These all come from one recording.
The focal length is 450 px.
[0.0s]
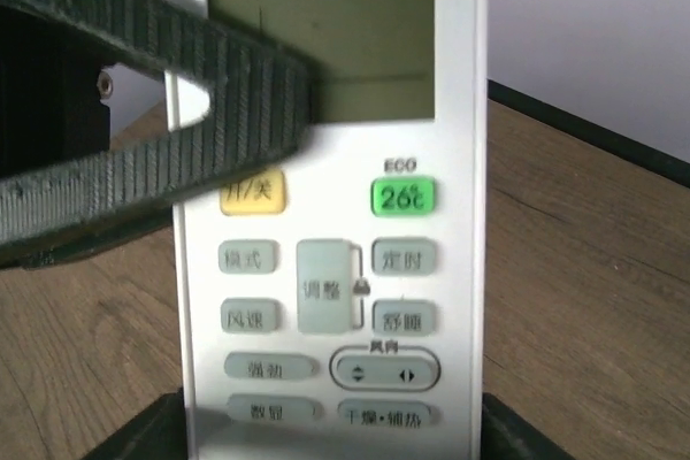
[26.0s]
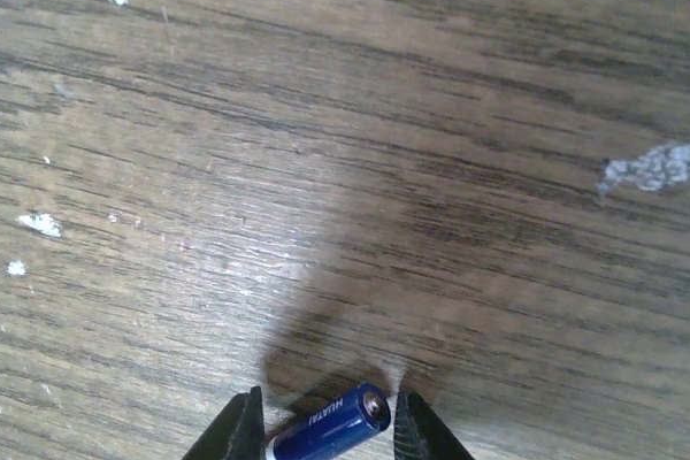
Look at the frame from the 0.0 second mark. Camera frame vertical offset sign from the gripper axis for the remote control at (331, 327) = up
